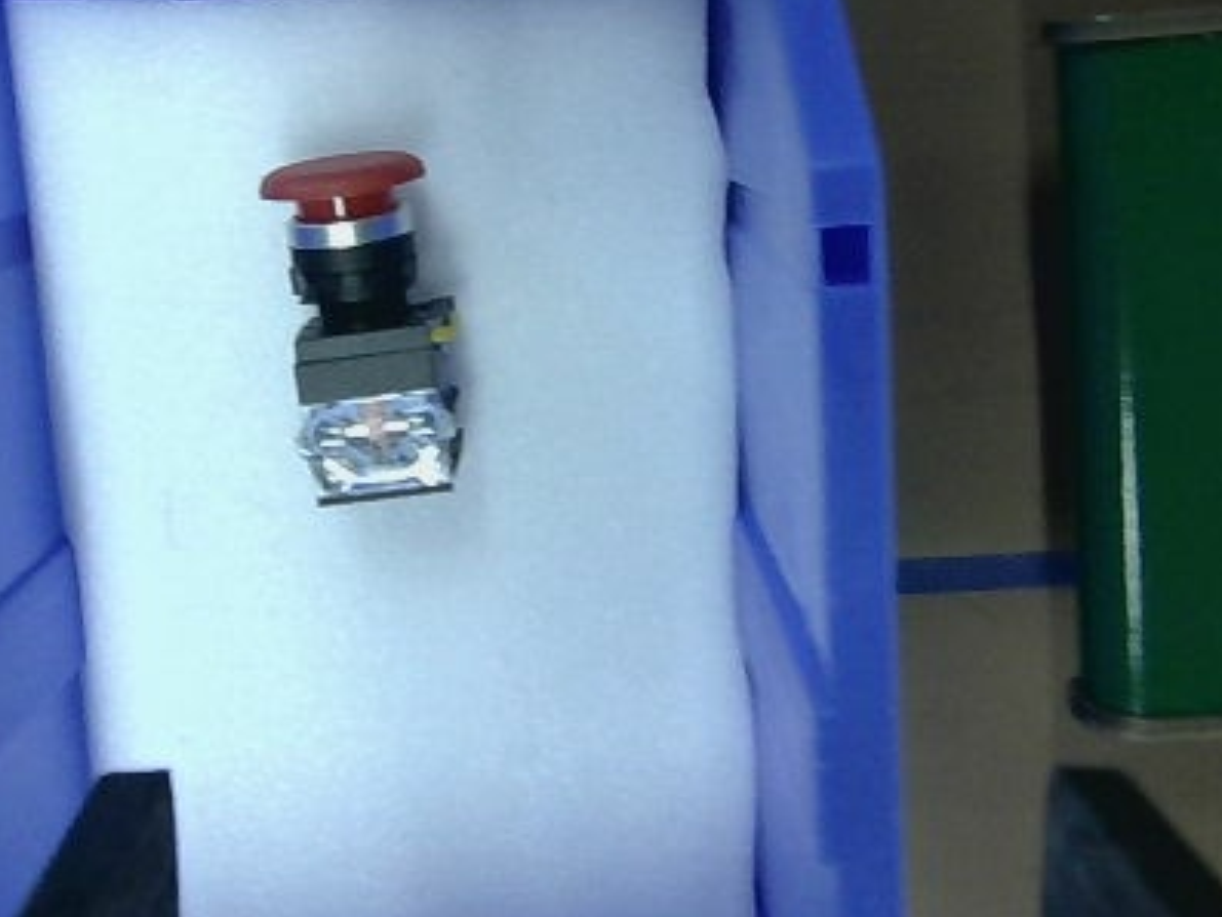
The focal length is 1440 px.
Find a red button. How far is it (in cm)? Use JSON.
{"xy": [352, 186], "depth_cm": 31.7}
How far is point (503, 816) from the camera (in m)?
0.375
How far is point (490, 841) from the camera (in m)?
0.376
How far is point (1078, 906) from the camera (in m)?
0.131
